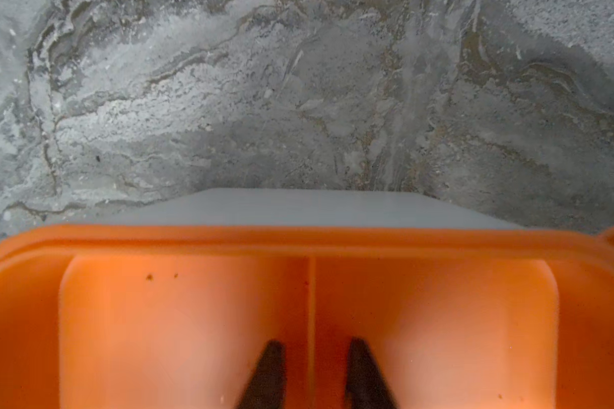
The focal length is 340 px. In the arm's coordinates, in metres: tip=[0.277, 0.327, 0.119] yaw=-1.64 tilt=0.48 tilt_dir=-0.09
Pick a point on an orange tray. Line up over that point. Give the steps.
Orange tray: pixel (165, 344)
Going straight down, the gripper lands at: (322, 357)
Gap right in the picture ≈ -0.047 m
Gap up in the picture ≈ 0.002 m
Picture right, in the arm's axes = (cos(yaw), sin(yaw)) = (cos(-1.64), sin(-1.64)) = (-0.069, -0.998)
Picture up, in the arm's axes = (-sin(yaw), cos(yaw)) = (0.998, -0.069)
Move = gap right × picture right + gap up × picture up = -0.047 × (-0.069, -0.998) + 0.002 × (0.998, -0.069) = (0.005, 0.047) m
New position = tip + move = (0.277, 0.327) + (0.005, 0.047) = (0.282, 0.374) m
Length of the move = √(0.005² + 0.047²) = 0.047 m
Lined up before moving (within 0.02 m)? 0.047 ≥ 0.02, so no
